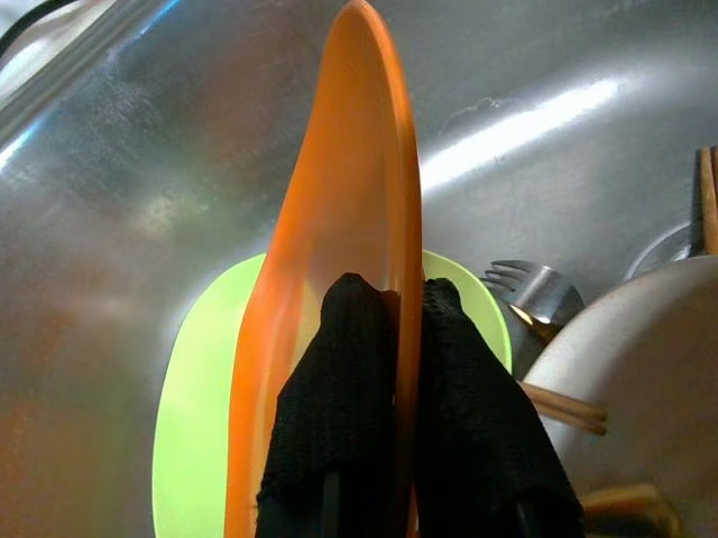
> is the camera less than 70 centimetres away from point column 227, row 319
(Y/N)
Y
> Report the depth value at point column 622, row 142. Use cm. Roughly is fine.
24 centimetres
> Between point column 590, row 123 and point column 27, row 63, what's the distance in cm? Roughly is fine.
33 centimetres
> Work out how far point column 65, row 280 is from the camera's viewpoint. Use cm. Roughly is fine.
26 centimetres
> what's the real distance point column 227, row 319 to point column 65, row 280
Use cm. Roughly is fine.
9 centimetres
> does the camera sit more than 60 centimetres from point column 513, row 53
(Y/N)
N
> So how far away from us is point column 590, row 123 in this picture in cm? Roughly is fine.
24 centimetres
